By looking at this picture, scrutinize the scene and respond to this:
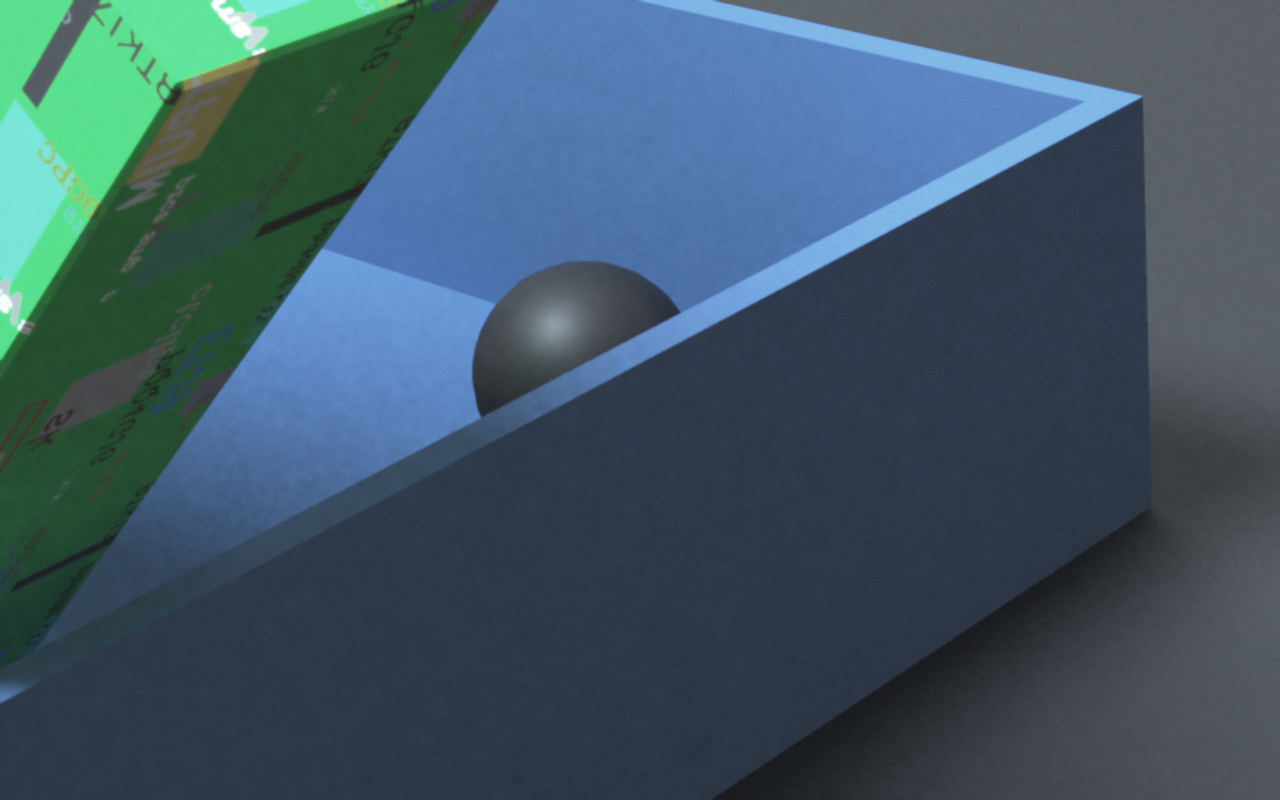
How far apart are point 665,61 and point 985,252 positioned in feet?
0.350

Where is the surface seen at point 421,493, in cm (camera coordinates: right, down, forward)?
(-2.9, 1.2, 43.8)

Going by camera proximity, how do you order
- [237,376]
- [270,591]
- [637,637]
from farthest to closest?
[237,376]
[637,637]
[270,591]

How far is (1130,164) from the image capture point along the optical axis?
54.1 centimetres

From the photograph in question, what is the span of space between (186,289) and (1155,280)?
31.7 centimetres

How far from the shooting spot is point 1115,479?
1.840 ft

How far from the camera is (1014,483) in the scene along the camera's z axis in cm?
53.9

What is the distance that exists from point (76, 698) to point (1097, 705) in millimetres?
179

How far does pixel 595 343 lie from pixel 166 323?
0.189 metres

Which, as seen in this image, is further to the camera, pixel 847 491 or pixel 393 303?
pixel 393 303

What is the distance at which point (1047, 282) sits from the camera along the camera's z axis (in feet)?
1.745

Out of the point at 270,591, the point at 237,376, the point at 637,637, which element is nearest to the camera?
the point at 270,591

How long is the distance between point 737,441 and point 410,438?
14.1 centimetres

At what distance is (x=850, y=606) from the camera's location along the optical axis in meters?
0.514

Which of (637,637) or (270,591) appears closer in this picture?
(270,591)

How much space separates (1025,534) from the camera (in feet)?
1.787

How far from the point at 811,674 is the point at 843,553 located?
19mm

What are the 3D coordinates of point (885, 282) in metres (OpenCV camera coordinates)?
(0.037, -0.018, 0.500)

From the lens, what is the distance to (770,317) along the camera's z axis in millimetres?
482

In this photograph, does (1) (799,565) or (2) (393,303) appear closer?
(1) (799,565)

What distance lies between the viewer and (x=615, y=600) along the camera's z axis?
0.472m

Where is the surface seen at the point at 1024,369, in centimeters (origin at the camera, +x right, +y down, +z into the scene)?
(6.1, -0.5, 53.3)

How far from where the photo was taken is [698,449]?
18.80 inches
